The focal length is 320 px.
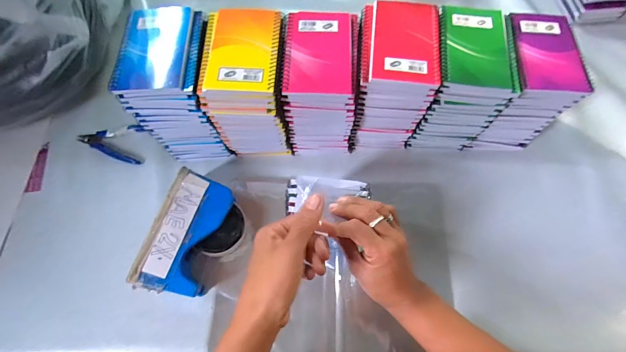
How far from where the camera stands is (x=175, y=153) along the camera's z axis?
504 millimetres

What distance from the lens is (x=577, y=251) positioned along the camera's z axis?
1.540 feet

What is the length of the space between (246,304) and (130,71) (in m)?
0.317

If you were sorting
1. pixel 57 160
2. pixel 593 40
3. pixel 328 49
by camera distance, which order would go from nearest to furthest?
pixel 328 49, pixel 57 160, pixel 593 40

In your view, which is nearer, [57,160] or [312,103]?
[312,103]

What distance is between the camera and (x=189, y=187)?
0.437m

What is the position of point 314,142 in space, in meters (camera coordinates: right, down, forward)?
(0.004, -0.052, 0.499)

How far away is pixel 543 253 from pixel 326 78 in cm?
42.0

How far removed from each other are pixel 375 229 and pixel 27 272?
1.621ft

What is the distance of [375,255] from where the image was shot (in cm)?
30.4

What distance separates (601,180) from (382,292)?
0.442 m

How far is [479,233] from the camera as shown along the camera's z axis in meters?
0.493

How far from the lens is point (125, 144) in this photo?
21.02 inches

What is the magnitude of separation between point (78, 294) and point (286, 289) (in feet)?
1.218

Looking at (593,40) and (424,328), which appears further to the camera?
(593,40)

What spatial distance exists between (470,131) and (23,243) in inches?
26.51

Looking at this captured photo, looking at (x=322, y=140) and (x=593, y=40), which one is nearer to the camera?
(x=322, y=140)

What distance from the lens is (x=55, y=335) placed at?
1.383 feet

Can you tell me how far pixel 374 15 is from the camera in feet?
1.380

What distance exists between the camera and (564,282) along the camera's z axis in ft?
1.512

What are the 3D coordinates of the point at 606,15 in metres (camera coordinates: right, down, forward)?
(0.571, -0.312, 0.621)

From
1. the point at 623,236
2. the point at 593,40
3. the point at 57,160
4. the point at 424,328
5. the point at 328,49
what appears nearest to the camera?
the point at 424,328

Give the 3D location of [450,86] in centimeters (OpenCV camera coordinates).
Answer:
(16.7, -10.9, 38.9)
